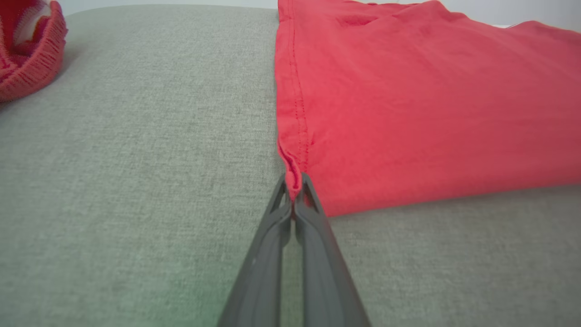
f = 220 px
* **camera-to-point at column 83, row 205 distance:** 0.108 metres.
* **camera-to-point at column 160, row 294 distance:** 0.092 metres.
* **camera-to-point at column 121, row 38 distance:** 0.208 metres.
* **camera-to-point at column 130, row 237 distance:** 0.102 metres.
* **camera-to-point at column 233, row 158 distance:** 0.126 metres.
